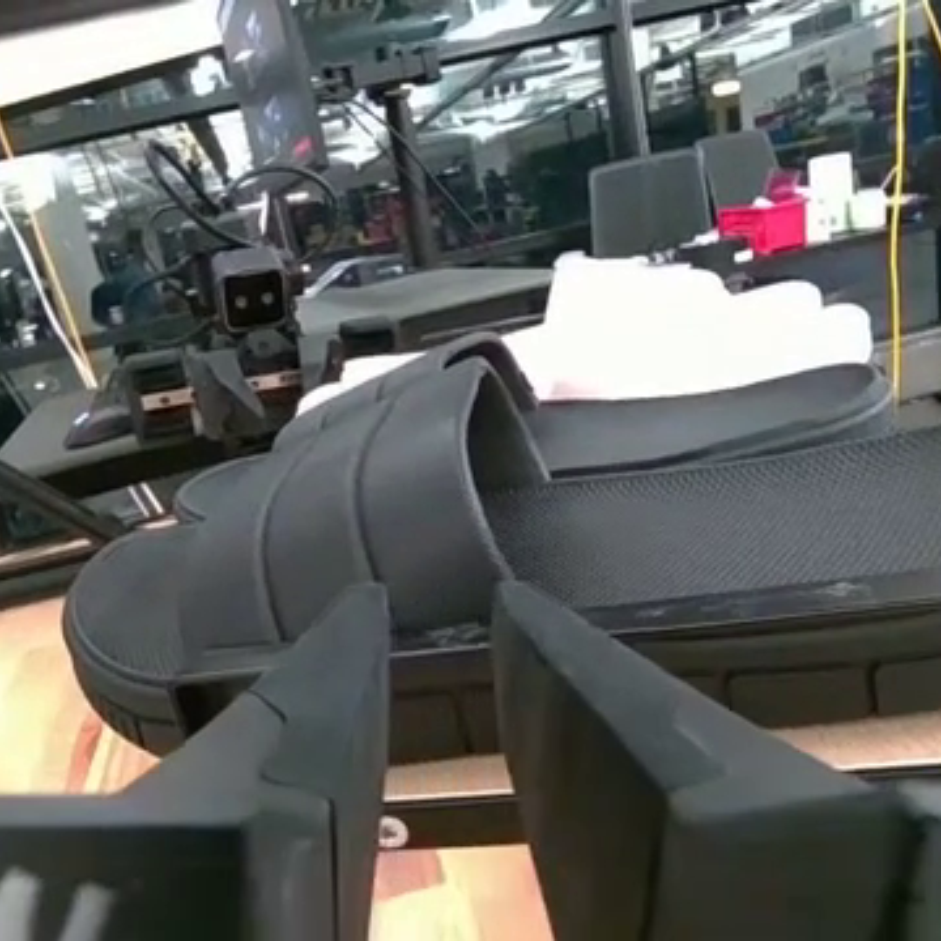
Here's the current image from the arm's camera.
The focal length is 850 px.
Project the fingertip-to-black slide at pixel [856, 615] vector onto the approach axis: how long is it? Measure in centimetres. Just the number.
3.3
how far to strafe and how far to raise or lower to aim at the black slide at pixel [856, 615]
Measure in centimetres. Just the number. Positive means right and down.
7.4, 2.0
